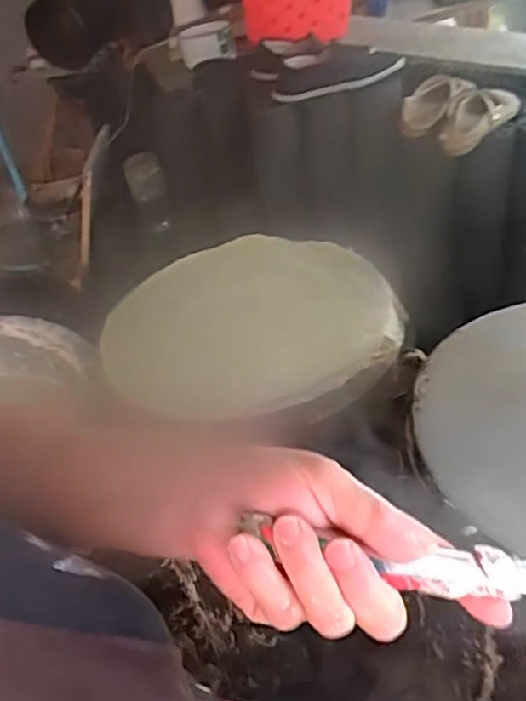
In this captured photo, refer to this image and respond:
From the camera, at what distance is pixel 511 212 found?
1.40 metres

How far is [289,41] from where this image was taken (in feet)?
4.62

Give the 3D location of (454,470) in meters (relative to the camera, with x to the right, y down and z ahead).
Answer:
(0.184, 0.115, 0.627)

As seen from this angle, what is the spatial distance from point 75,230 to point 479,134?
153.8 centimetres

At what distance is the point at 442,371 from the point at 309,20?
3.407 feet

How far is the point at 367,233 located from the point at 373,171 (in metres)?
0.21

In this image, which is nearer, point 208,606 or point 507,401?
point 507,401

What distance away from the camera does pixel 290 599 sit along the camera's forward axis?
270 millimetres

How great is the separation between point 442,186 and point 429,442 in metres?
0.96

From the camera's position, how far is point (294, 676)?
115.1 centimetres

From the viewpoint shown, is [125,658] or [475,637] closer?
[125,658]

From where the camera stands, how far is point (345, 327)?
786 millimetres

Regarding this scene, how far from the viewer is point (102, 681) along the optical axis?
0.25 m

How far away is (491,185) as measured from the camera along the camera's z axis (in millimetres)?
1379

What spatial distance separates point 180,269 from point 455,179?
2.514 ft

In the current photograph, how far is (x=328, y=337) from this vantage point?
0.78 m

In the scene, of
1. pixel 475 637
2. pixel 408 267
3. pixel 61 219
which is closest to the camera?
pixel 475 637

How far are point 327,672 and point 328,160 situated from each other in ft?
3.37

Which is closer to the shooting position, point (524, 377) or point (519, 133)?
point (524, 377)

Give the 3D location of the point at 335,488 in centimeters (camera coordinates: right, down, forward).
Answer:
(3.2, 6.1, 28.9)

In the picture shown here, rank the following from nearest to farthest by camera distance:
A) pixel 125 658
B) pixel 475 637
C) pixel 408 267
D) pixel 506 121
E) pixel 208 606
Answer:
1. pixel 125 658
2. pixel 475 637
3. pixel 208 606
4. pixel 506 121
5. pixel 408 267

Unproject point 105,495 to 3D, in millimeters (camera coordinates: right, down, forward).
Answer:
(-81, 75, 333)

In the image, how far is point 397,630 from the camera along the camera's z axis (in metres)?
0.28
